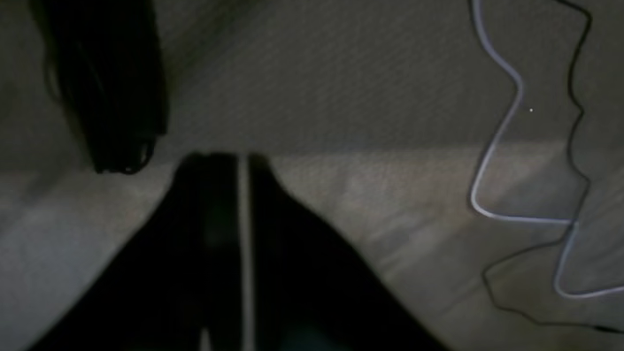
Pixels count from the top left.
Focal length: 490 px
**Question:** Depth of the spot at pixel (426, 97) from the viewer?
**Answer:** 28.2 inches

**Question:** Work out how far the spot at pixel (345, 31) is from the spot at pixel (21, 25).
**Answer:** 15.3 inches

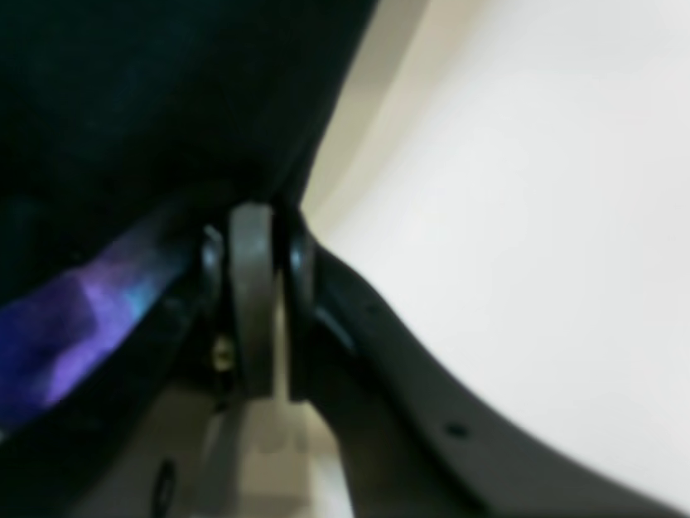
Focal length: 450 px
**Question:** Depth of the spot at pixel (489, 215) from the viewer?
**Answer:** 4.6 inches

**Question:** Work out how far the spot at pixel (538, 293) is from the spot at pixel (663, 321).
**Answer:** 1.0 inches

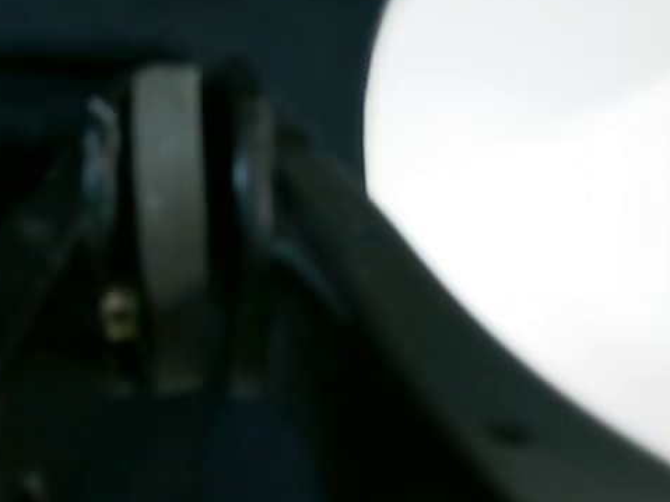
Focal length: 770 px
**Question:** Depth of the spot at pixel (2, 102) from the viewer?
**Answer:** 6.7 inches

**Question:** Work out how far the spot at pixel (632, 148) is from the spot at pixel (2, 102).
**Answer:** 6.8 inches

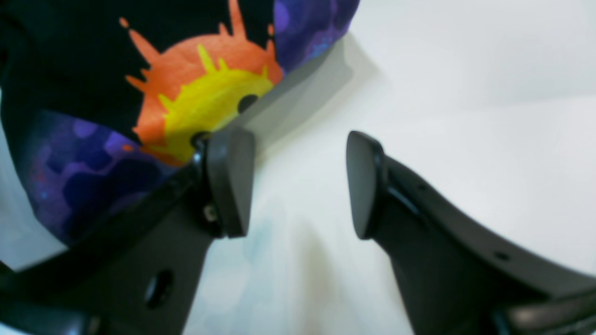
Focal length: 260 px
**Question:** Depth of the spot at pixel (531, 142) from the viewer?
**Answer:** 6.8 inches

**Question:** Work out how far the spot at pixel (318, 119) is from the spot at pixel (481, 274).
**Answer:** 5.5 inches

